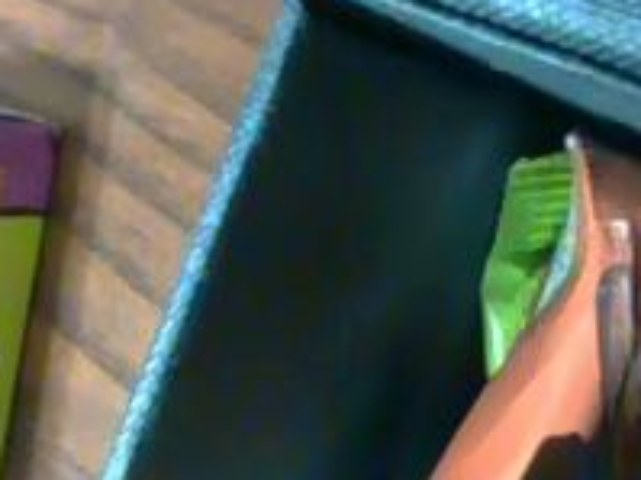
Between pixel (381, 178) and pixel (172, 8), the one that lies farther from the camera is pixel (172, 8).
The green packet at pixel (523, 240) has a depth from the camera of 12 cm.
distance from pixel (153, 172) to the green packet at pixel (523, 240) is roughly 9 cm
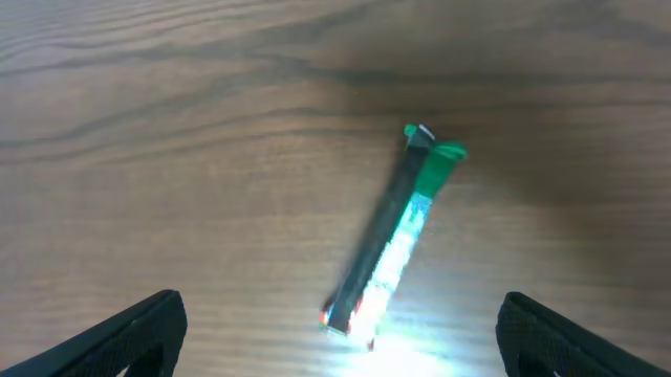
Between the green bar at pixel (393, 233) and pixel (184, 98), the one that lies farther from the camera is pixel (184, 98).
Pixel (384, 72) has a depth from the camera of 23 cm.
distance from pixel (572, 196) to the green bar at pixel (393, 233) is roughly 11 cm
